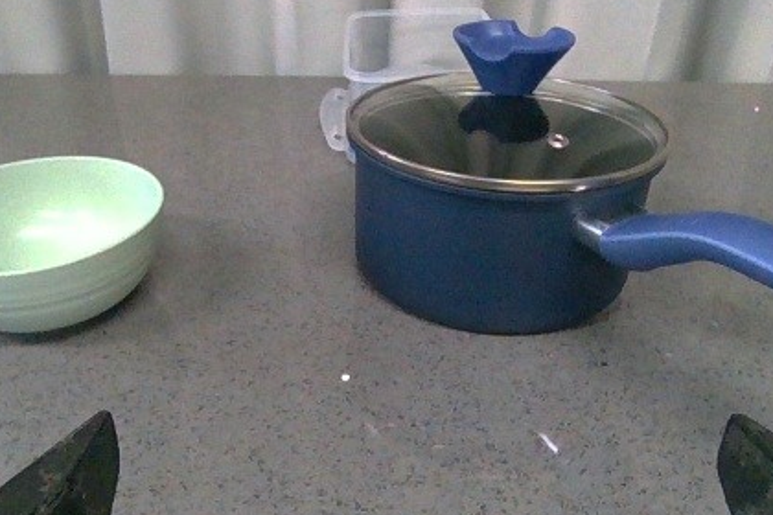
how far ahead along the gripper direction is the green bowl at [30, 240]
Looks like 0.309 meters.

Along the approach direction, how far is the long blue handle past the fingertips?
Close to 0.152 meters.

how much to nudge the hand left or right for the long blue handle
Approximately 0.146 meters right.

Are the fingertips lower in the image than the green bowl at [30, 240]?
Yes.

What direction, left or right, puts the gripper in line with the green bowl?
Left, no doubt.

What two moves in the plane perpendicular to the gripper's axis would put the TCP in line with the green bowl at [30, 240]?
Go 0.196 meters left and 0.134 meters down.

